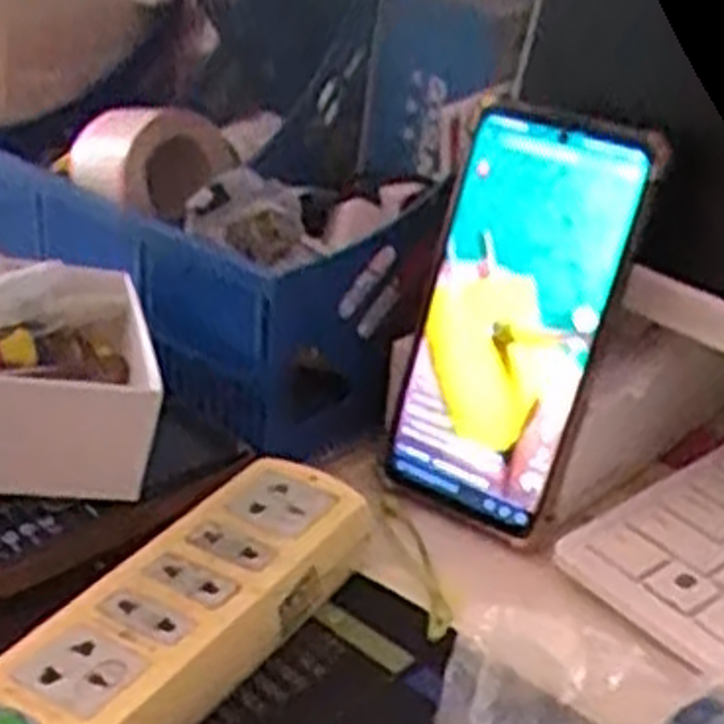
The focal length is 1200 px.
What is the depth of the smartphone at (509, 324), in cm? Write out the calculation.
Opposite edges: (583, 115), (448, 513)
Actual span parallel to the image plane ~ 16.9 cm
Span in pixels = sqrt((583 - 448)**2 + (513 - 115)**2) = 420 px
Depth = focal length * actual span / span in pixels = 1200 * 16.9 / 420 = 48.3 cm
